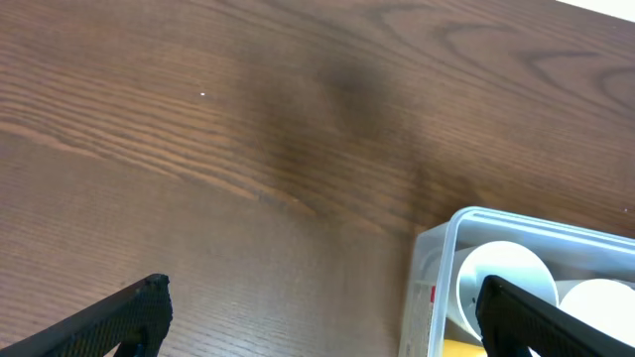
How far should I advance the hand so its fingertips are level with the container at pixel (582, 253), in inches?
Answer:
5.0 inches
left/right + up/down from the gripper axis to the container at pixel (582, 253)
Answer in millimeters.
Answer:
right: 205 millimeters; down: 88 millimeters
